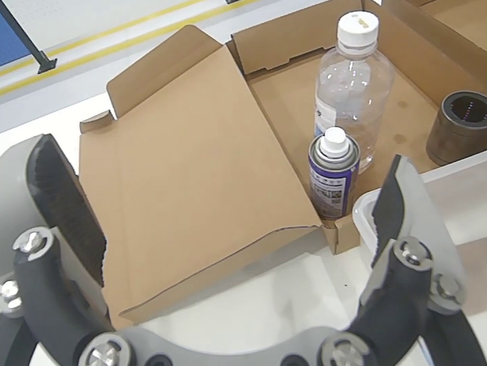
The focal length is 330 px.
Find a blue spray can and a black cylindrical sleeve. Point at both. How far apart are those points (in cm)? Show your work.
Blue spray can: pixel (334, 173), depth ~ 28.1 cm
Black cylindrical sleeve: pixel (462, 128), depth ~ 30.2 cm
Difference across the image ~ 13.5 cm
Depth difference = 30.2 - 28.1 = 2.1 cm
Total distance = sqrt(difference across the image**2 + depth difference**2) = sqrt(13.5**2 + 2.1**2) = 13.7 cm
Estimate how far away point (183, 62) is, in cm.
48.5
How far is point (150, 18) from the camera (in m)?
2.41
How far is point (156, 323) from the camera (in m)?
0.32
